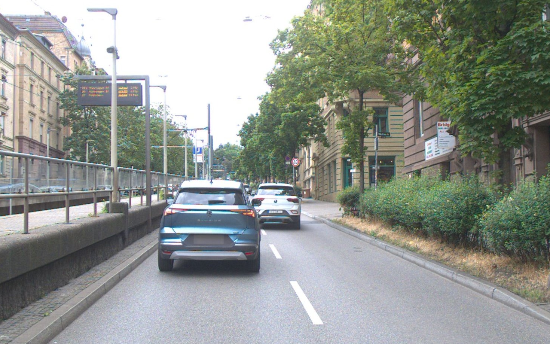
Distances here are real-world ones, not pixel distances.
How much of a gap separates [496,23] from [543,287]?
434 cm

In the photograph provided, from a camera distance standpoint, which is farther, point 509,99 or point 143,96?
point 143,96

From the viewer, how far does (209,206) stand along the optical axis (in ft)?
31.2

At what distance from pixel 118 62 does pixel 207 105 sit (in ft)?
200

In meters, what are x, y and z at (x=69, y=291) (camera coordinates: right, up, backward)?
(-2.62, -1.44, -7.71)

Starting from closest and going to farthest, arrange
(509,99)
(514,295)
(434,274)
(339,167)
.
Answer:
(514,295) < (509,99) < (434,274) < (339,167)

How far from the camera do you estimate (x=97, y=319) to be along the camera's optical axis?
6.82 meters

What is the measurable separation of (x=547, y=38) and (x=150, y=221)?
1074cm

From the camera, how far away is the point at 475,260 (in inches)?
411

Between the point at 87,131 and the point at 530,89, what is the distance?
65.3 m

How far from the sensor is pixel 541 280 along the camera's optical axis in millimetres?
8275

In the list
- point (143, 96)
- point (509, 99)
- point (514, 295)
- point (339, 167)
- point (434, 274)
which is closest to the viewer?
point (514, 295)

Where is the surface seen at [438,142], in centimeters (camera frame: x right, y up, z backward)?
(552, 94, -2028)

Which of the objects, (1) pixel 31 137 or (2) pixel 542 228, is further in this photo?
(1) pixel 31 137

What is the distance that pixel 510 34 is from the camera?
9.30 metres

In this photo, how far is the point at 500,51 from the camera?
950 cm

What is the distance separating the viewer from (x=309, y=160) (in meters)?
61.7

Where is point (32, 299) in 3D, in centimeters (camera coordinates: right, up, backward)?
(-271, -136, -680)

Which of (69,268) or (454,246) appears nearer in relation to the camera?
(69,268)

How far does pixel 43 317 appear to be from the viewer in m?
6.22

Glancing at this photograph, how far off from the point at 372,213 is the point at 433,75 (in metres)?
7.73

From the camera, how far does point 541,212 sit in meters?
8.28

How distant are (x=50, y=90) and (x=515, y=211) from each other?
226 feet
